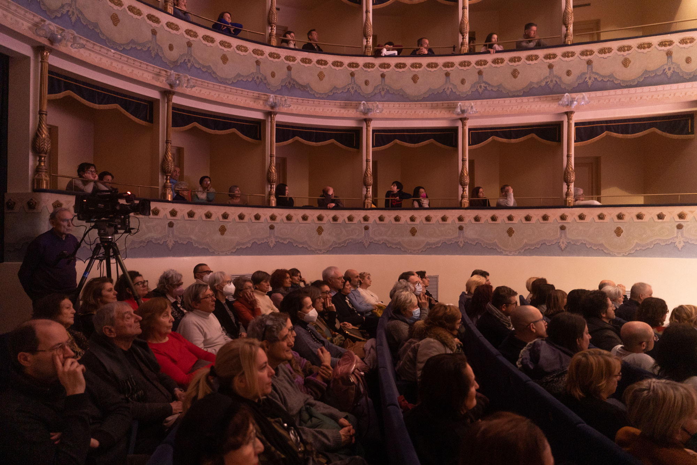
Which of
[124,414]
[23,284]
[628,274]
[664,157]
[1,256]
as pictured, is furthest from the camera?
[664,157]

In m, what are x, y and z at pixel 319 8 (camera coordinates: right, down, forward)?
(-0.67, -5.18, 11.99)

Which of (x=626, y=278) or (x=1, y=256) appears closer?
(x=1, y=256)

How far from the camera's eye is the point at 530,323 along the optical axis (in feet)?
11.5

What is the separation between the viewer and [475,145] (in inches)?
405

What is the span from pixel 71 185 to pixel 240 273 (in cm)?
296

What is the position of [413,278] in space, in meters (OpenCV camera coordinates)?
(0.83, 0.59, 6.64)

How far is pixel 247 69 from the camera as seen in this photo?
9.31 metres

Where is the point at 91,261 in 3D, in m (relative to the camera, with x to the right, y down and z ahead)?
(-2.26, 0.25, 4.55)

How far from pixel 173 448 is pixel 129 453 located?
774mm

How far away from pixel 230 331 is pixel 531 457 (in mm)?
3362

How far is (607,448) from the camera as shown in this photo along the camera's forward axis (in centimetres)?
176

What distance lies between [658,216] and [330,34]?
776 cm

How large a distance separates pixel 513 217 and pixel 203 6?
7.47 metres

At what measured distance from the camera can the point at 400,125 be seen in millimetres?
10445

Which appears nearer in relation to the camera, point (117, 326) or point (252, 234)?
point (117, 326)

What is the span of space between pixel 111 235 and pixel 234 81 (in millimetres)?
5184

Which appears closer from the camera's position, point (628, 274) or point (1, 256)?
point (1, 256)

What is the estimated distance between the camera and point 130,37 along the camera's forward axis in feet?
24.4

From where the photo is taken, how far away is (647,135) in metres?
11.2

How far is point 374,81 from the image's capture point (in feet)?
33.6

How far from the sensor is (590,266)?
9023 millimetres

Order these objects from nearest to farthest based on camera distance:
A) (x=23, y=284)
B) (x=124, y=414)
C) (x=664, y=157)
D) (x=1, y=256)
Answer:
(x=124, y=414) < (x=23, y=284) < (x=1, y=256) < (x=664, y=157)
